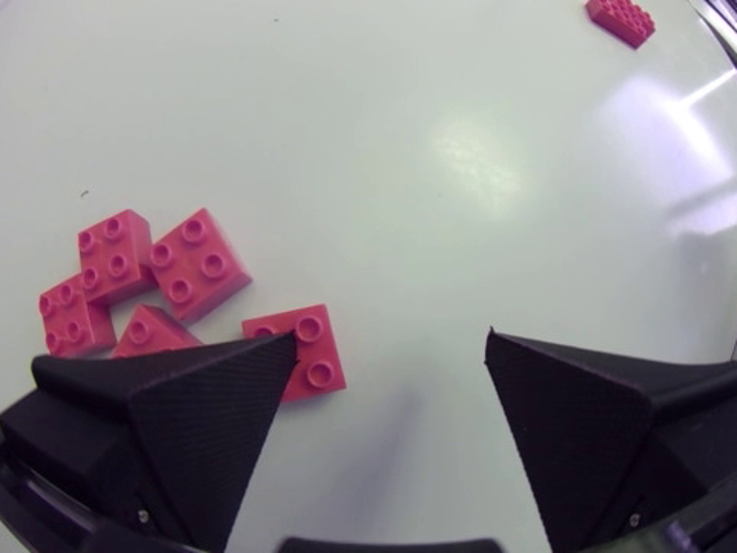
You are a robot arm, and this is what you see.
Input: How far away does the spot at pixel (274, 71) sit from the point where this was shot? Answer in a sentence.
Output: Judging by eye, the spot at pixel (274, 71) is 155 mm from the camera.
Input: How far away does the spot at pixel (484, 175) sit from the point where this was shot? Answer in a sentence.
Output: Judging by eye, the spot at pixel (484, 175) is 159 mm from the camera.
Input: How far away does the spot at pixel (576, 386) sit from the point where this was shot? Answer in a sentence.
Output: Judging by eye, the spot at pixel (576, 386) is 62 mm from the camera.
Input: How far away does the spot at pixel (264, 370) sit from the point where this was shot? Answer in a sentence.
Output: Judging by eye, the spot at pixel (264, 370) is 97 mm from the camera.
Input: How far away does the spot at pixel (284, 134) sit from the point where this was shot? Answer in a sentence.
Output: Judging by eye, the spot at pixel (284, 134) is 150 mm from the camera.
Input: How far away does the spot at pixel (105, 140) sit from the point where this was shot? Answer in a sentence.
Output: Judging by eye, the spot at pixel (105, 140) is 138 mm from the camera.
